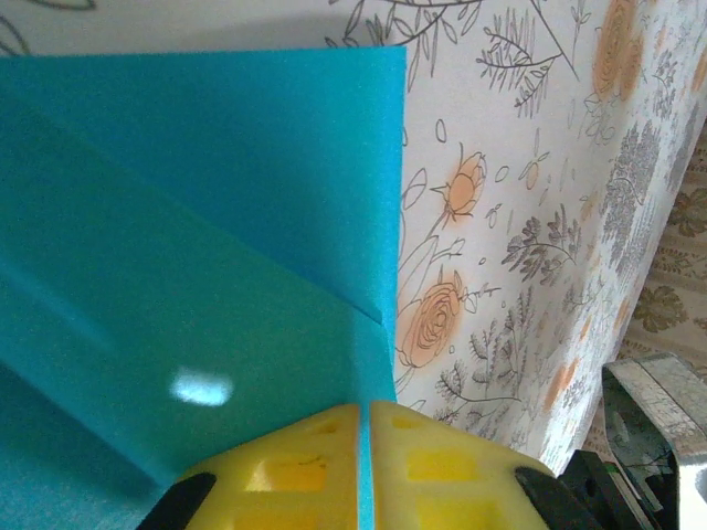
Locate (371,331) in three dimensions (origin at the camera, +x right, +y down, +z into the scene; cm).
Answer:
(0.3, 1.5, 9.5)

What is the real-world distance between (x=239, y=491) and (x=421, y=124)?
0.246 ft

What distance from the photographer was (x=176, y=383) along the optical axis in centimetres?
6.3

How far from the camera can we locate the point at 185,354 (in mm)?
63

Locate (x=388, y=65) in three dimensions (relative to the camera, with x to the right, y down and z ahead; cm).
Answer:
(0.5, -3.5, 7.6)

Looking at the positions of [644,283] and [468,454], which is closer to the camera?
[468,454]

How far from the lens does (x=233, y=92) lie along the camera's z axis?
5.7cm

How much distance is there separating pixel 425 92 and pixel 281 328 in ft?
0.18

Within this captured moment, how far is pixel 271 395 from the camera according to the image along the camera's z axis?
77 millimetres

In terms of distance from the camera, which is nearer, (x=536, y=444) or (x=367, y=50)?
(x=367, y=50)

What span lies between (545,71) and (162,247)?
0.12 meters

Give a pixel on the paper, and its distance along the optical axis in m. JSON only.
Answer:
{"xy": [199, 222], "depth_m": 0.059}

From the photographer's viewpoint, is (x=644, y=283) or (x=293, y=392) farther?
(x=644, y=283)

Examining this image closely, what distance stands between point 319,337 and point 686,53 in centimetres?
35.9

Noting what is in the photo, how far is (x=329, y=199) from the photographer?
0.243ft

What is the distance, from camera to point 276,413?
3.13 inches

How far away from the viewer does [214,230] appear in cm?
6.1

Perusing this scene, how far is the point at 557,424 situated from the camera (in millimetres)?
360
